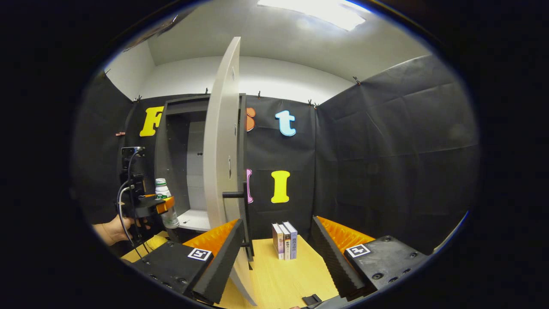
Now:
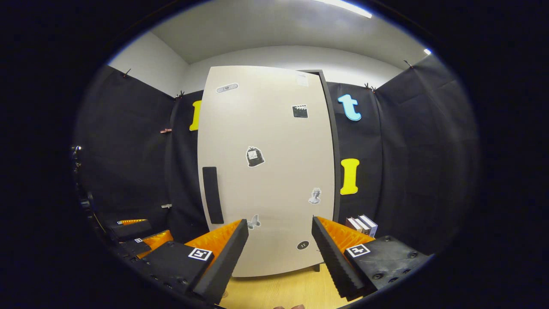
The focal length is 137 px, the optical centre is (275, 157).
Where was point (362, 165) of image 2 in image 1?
[292, 177]
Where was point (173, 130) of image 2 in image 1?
[126, 133]
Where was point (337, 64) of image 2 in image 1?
[288, 78]
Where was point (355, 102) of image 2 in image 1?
[292, 118]
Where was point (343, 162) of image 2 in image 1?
[273, 174]
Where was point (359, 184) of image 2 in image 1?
[290, 194]
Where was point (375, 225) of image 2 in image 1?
[294, 231]
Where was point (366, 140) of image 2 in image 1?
[299, 153]
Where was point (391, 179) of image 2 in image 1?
[322, 189]
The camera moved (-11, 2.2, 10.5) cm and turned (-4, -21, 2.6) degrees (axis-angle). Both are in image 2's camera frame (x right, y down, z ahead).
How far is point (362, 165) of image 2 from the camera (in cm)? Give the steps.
In image 1: (292, 177)
Lens distortion: too large to triangulate
Estimated depth ~ 86.1 cm
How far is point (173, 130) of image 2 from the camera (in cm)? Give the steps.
In image 1: (126, 133)
Lens distortion: too large to triangulate
Estimated depth ~ 85.3 cm
